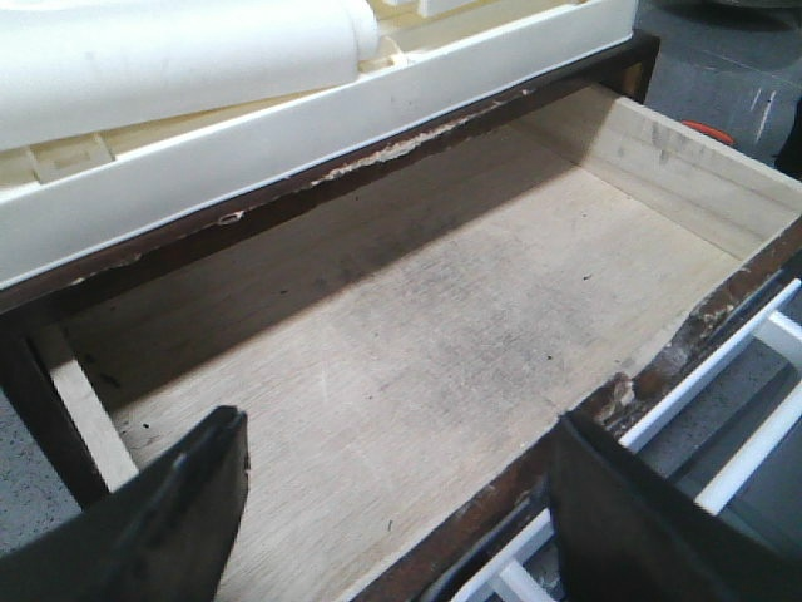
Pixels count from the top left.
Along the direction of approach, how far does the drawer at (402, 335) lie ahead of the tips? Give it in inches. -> 6.3 in
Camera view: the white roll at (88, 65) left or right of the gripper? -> Left
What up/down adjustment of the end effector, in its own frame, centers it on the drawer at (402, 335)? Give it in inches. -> Down 2.1 in
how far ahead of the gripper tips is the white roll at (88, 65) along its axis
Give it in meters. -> 0.082 m
